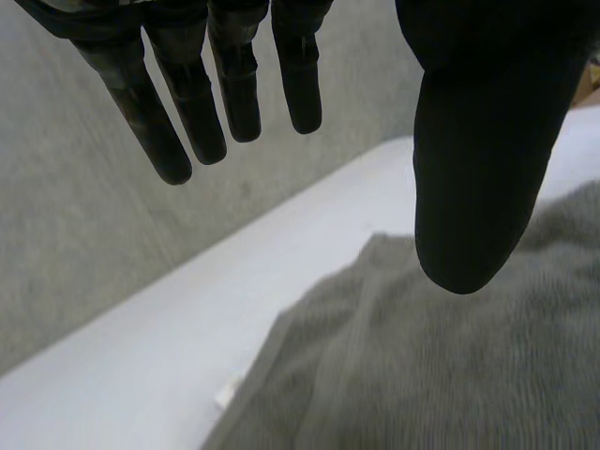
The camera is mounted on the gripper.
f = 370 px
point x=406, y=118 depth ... 1063 millimetres
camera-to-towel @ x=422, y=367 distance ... 209 millimetres
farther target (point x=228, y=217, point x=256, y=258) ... Point x=228, y=217
